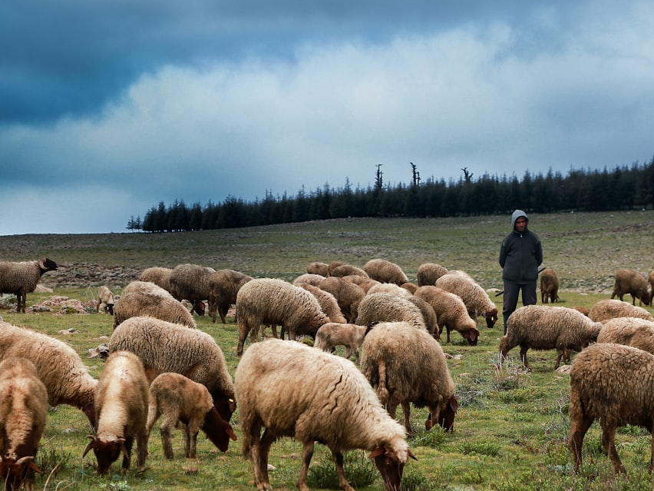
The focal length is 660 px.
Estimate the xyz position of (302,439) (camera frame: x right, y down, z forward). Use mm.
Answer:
(-270, 2101, 7157)

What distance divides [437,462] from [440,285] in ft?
49.4

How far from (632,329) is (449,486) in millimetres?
7056

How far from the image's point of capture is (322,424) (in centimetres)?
713

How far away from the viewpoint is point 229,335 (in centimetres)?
1979

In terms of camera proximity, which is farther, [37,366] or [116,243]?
[116,243]

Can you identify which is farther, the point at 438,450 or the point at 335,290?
the point at 335,290

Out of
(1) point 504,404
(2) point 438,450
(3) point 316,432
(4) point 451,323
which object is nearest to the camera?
(3) point 316,432

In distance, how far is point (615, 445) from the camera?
842cm

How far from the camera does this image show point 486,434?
10047mm

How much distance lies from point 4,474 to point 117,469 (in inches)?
60.5

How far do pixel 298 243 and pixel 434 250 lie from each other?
1531 cm

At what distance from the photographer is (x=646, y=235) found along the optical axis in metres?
62.3

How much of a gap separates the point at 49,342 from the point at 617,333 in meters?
10.2

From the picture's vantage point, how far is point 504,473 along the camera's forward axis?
7751 mm

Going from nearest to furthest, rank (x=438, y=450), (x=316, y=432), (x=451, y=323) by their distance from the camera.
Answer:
1. (x=316, y=432)
2. (x=438, y=450)
3. (x=451, y=323)

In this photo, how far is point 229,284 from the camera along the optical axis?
75.7 ft

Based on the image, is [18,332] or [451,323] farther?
[451,323]

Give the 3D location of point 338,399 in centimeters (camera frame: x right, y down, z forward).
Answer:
(13, 169, 724)

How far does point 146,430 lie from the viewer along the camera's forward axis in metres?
8.71

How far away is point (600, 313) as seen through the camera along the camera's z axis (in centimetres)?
1708

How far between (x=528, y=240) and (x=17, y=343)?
11.8m

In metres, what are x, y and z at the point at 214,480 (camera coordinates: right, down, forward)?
(-1.32, 2.77, 7.79)
